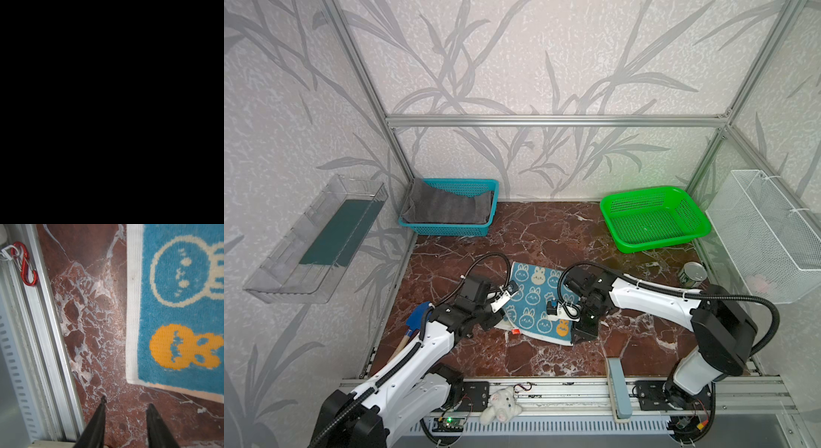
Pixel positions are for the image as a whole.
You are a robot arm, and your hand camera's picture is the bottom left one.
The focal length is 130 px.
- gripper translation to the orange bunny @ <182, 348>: Right: 55 millimetres / up: 26 millimetres / forward: 37 millimetres.
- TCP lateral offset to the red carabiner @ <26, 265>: Left: 122 millimetres.
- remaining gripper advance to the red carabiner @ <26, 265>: 120 millimetres.
